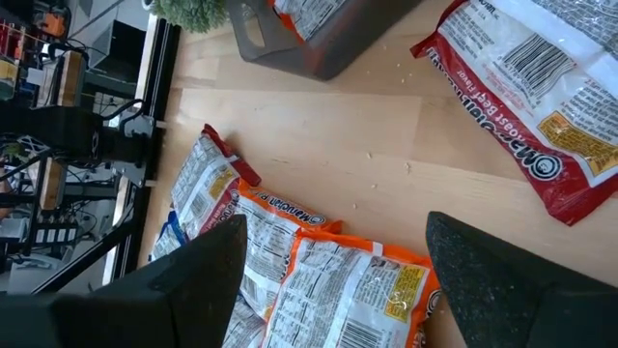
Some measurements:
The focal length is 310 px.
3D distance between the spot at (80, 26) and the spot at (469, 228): 528 centimeters
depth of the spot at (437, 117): 22 centimeters
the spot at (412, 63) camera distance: 24 centimeters
